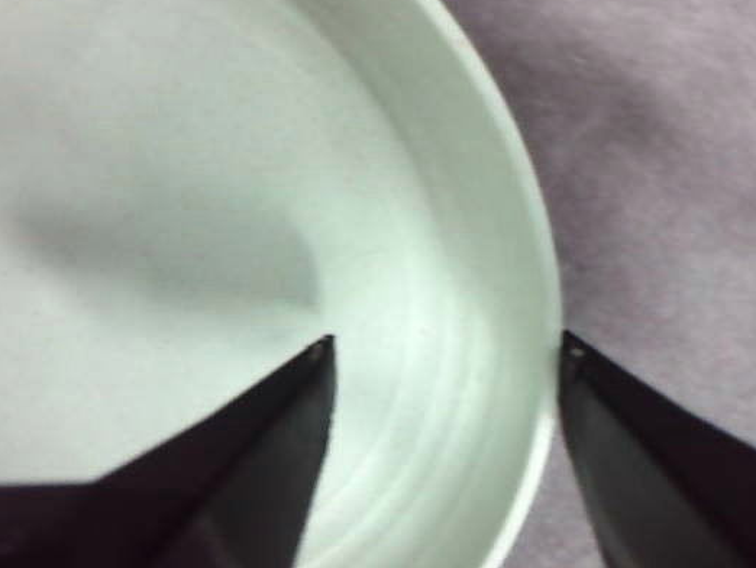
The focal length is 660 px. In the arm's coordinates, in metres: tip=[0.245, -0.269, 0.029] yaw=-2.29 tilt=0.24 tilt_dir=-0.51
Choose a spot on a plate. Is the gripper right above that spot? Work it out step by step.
Plate: at (189, 165)
Spot straight below the gripper: (449, 337)
Offset right in the image ≈ -0.058 m
Offset up in the image ≈ 0.038 m
Image right, in the arm's axes = (cos(yaw), sin(yaw)) = (cos(-2.29), sin(-2.29)) = (-0.659, -0.752)
Image up, in the arm's axes = (-sin(yaw), cos(yaw)) = (0.752, -0.659)
Move = offset right · image right + offset up · image up = -0.058 · (-0.659, -0.752) + 0.038 · (0.752, -0.659) = (0.067, 0.019) m
Target = tip + move = (0.245, -0.269) + (0.067, 0.019) = (0.312, -0.250) m
Length of the move = √(0.067² + 0.019²) = 0.070 m
Lined up (within 0.02 m)? 0.070 ≥ 0.02, so no
